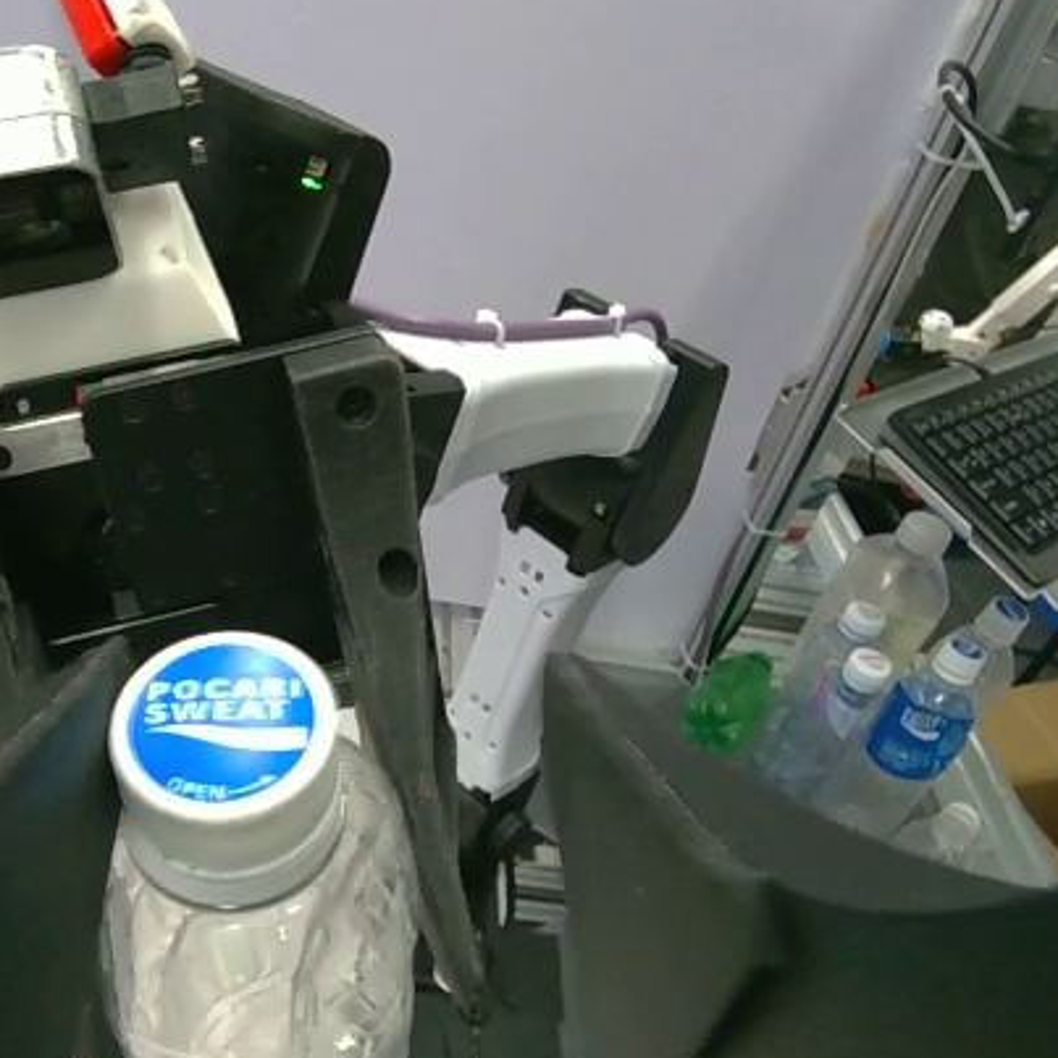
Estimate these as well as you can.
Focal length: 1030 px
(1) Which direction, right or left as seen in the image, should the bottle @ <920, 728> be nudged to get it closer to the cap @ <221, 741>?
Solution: left
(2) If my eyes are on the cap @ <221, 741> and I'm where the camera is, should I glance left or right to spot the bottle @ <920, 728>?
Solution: right
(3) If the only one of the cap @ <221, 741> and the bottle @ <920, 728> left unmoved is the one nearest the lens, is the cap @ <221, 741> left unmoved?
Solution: yes
